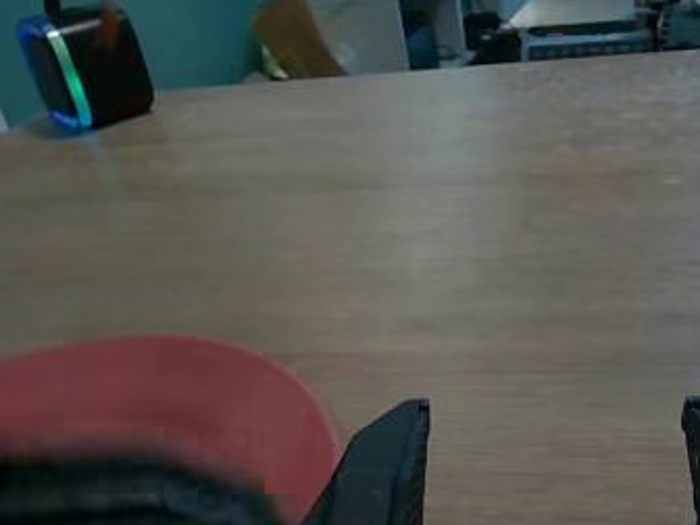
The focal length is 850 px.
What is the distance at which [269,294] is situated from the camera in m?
0.383

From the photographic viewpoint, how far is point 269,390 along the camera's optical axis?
290mm

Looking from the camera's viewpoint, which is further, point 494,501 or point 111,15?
point 111,15

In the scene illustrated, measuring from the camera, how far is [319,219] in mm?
449

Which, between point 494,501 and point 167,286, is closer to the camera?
point 494,501

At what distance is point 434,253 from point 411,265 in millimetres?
14

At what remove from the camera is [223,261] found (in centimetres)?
42.6

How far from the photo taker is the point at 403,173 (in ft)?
1.580

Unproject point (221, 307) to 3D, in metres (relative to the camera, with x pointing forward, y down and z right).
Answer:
(0.382, 0.021, -0.056)

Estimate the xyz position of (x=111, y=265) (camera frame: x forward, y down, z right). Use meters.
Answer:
(0.452, 0.003, -0.121)

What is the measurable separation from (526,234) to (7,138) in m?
0.513

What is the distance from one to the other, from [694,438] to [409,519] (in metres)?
0.039

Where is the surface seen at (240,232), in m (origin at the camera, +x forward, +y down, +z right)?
(0.456, -0.015, -0.056)

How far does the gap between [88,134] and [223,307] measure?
1.219 ft

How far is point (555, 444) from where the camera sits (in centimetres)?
25.0

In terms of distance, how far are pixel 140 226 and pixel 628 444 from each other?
1.087ft

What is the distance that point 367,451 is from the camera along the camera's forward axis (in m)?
0.088

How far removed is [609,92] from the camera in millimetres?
535

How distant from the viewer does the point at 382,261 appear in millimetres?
389

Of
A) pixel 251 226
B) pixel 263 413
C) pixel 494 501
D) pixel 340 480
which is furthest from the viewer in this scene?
pixel 251 226

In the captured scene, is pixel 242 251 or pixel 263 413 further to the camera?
pixel 242 251

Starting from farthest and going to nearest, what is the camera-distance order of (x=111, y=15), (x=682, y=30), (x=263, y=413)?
(x=682, y=30)
(x=111, y=15)
(x=263, y=413)

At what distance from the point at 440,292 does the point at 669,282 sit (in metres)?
0.094
